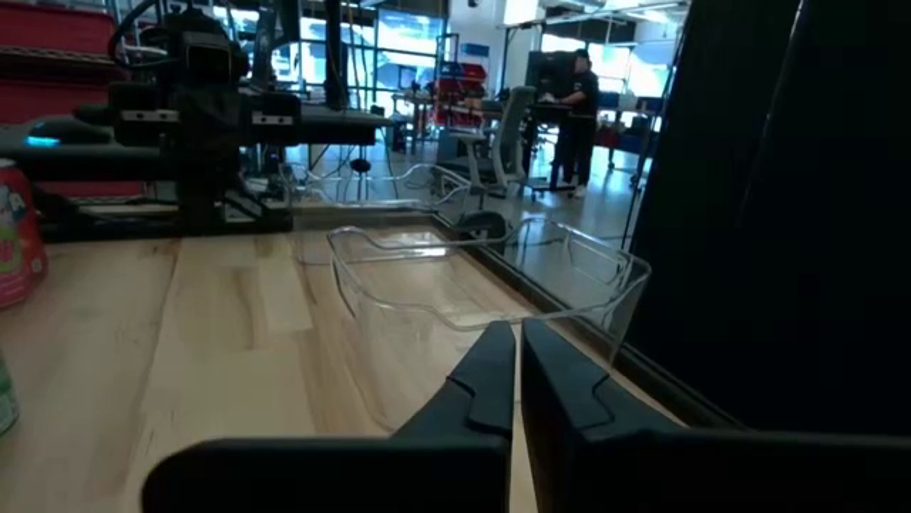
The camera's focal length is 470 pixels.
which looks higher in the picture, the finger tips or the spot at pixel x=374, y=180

The spot at pixel x=374, y=180

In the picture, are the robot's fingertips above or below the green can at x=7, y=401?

Above

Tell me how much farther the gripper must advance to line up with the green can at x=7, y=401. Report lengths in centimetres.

15.0 centimetres

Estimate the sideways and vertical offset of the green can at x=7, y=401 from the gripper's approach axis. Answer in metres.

Left by 0.304 metres; down by 0.135 metres

